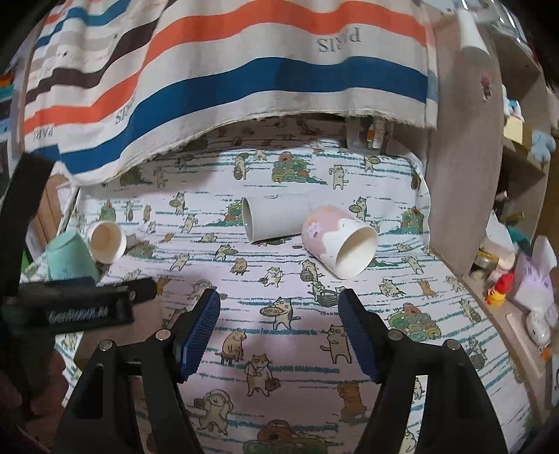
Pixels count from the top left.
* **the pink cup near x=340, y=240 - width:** 73 millimeters.
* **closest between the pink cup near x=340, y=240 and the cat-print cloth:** The cat-print cloth.
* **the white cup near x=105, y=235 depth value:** 302 millimeters.
